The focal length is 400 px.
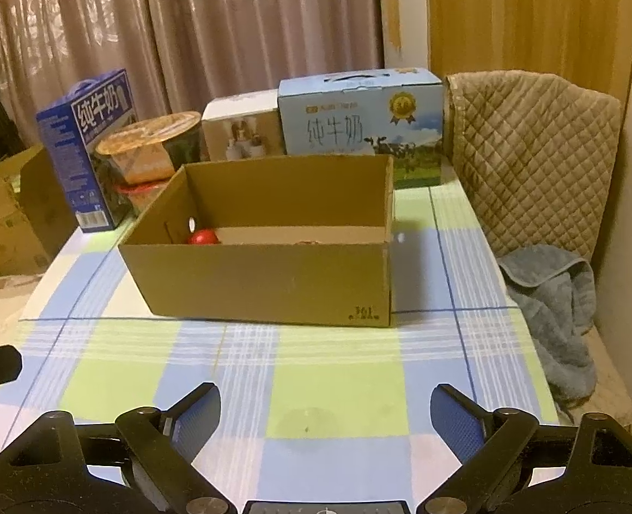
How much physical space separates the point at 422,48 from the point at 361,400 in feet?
2.356

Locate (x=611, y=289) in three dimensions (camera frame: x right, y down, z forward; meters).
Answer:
(0.772, 0.068, 0.864)

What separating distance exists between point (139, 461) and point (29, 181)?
1443 millimetres

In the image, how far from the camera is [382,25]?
134.7cm

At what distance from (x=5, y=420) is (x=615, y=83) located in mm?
1313

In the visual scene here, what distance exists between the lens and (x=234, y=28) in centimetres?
144.8

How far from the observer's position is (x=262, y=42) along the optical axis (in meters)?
1.434

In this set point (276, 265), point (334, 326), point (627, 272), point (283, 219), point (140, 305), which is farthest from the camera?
point (627, 272)

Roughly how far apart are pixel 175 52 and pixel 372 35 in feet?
2.514

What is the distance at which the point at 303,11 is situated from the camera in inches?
52.51

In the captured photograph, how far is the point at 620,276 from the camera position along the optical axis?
32.03 inches

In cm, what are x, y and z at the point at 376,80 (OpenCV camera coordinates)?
(10.0, -30.1, 64.5)

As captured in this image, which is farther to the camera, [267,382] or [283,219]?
[283,219]

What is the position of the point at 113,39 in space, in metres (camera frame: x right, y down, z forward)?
(-0.857, -0.942, 1.403)

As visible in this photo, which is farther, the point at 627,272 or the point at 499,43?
the point at 627,272

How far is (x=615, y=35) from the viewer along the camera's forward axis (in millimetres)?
615

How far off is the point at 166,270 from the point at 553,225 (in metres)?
0.821

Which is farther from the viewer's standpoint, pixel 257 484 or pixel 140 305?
pixel 140 305

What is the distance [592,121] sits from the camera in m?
0.692

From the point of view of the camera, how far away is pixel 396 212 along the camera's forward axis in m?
0.685

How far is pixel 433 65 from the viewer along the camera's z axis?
0.726 meters

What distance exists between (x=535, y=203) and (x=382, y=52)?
936mm

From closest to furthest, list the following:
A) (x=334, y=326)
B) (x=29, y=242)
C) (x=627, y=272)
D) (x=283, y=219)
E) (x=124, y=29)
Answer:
(x=334, y=326)
(x=283, y=219)
(x=627, y=272)
(x=29, y=242)
(x=124, y=29)
